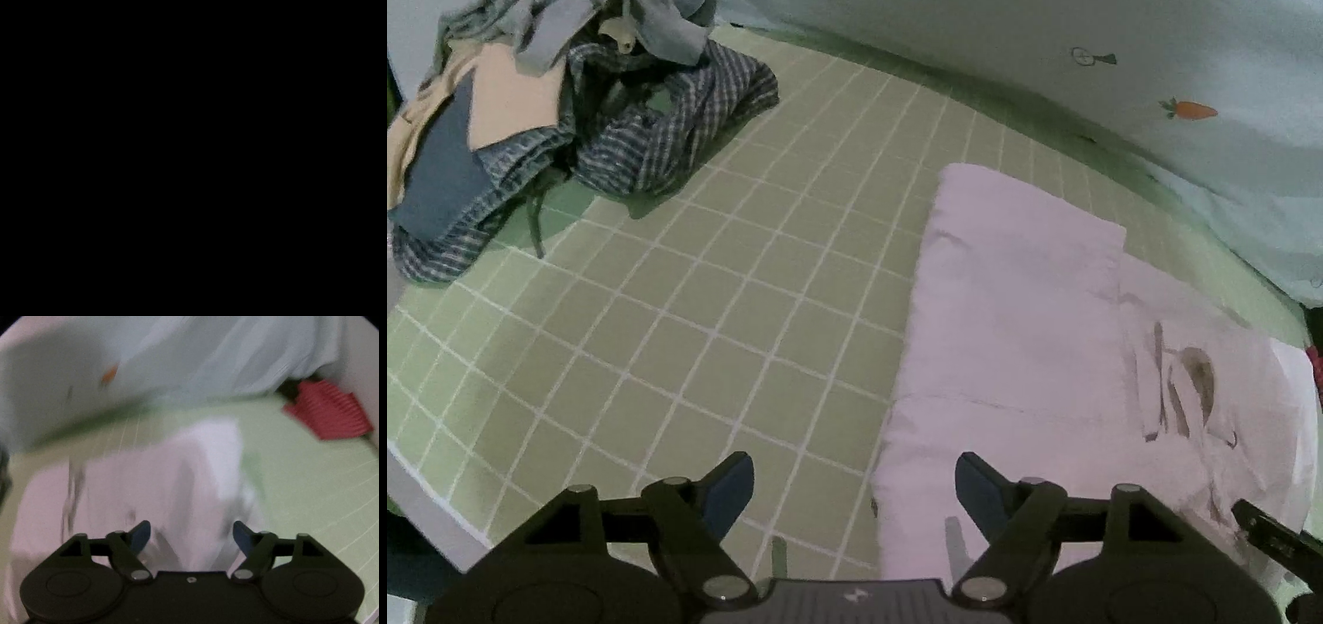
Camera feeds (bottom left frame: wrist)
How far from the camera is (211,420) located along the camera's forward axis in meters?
0.40

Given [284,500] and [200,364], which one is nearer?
[284,500]

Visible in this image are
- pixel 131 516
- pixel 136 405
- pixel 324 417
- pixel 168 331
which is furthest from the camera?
pixel 136 405

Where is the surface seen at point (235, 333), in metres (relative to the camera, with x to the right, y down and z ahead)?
(0.103, -0.362, 0.312)

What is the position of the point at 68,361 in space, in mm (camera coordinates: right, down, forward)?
(-285, -268, 252)

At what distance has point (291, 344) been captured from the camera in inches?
13.25

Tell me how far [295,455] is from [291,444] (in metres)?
0.04

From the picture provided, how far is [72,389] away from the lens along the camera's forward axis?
12.39 inches

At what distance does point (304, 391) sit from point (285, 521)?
40.8 centimetres

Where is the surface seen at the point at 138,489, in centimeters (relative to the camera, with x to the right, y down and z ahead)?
(-8.0, 1.4, 24.7)

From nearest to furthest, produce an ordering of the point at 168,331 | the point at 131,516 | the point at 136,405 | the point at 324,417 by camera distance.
the point at 131,516 < the point at 168,331 < the point at 324,417 < the point at 136,405

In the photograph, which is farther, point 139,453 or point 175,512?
point 139,453

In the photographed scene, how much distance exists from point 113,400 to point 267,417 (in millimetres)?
407

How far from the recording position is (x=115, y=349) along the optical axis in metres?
0.28

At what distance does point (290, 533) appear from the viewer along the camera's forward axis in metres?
0.20

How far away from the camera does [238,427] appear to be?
0.38 metres

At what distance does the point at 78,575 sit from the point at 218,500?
0.639ft

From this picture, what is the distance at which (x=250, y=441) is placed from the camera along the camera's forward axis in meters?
0.34

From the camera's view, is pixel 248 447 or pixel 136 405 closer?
pixel 248 447

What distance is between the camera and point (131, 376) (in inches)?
13.68

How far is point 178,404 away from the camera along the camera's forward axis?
0.47m

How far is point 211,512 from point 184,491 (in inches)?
1.85

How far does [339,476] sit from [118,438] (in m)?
0.50
